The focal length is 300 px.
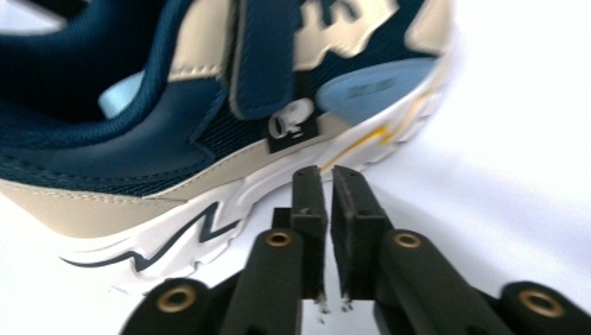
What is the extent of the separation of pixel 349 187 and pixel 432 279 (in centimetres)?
3.6

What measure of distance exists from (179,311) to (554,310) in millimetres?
67

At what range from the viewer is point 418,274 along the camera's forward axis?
0.059m

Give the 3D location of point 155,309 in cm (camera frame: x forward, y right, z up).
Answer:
(5.4, -2.5, -2.5)

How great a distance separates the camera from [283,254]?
6.6 centimetres

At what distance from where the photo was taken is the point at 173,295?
0.189 ft

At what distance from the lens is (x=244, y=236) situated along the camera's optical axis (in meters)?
0.170

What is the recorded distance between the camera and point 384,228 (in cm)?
7.5

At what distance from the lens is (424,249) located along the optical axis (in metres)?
0.067

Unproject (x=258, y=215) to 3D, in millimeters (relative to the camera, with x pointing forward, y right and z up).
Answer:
(172, -21, -27)

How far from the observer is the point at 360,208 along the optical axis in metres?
0.078

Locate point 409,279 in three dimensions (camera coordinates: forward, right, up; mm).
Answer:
(58, 22, -22)

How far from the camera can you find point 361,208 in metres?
0.078

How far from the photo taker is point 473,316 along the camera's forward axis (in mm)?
49
